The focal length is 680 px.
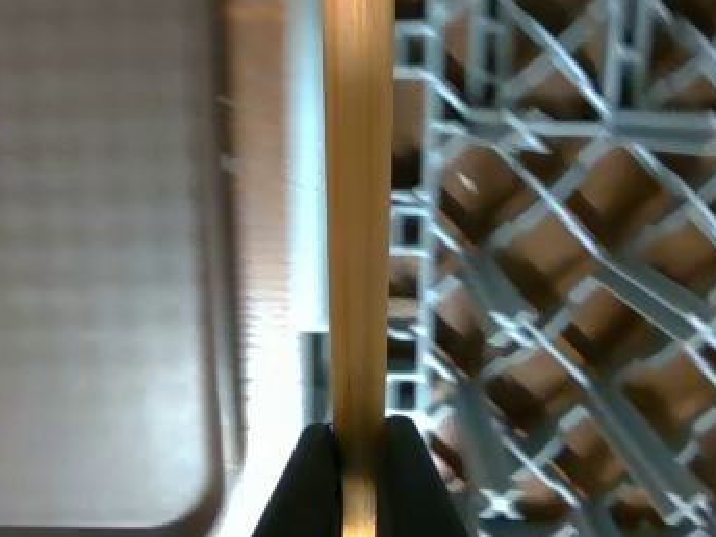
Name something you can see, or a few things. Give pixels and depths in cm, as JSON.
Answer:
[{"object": "grey dishwasher rack", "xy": [679, 171], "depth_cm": 25.8}, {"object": "wooden chopstick", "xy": [356, 107], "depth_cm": 7.0}]

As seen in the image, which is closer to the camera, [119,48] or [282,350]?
[119,48]

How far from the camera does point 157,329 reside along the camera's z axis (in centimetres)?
28.6

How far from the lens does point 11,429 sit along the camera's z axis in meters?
0.30

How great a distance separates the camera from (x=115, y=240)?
0.910ft

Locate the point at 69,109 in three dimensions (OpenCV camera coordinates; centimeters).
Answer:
(-11.6, -6.4, 26.5)

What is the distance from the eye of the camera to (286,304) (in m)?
0.28

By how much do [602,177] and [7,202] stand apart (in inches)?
9.54

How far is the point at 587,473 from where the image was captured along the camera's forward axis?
0.30 meters

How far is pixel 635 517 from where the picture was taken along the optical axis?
304mm

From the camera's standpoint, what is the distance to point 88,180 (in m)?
0.27

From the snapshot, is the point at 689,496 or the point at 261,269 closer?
the point at 689,496

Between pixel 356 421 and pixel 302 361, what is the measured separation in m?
0.20

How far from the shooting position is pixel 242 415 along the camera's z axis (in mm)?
297

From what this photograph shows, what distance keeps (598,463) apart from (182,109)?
23.0 centimetres

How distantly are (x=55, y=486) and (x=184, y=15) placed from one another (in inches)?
8.39

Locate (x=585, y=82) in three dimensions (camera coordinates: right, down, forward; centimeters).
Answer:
(8.3, -6.8, 24.6)
